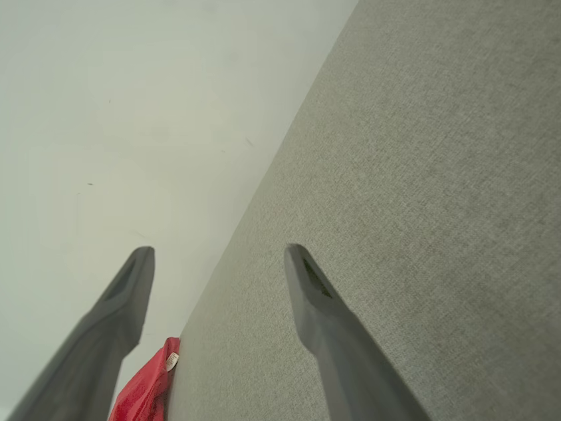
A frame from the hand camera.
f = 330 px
Need to know the nearer one: the point @ (140,407) or the surface at (52,272).
=> the point @ (140,407)
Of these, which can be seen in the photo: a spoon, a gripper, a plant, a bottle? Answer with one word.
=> Gripper
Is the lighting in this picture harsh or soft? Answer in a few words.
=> Soft and fairly dim.
Who's farther from the camera here, the surface at (479,48) or the surface at (492,261)?
=> the surface at (479,48)
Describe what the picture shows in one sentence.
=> Two dark gripper fingers point toward a plain grey textured surface beside a pale smooth area, with part of a red item at the lower left.
Which one is deeper in the image, the surface at (390,303) or the surface at (97,128)?
=> the surface at (97,128)
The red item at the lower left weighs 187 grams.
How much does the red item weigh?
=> The red item weighs 187 grams.
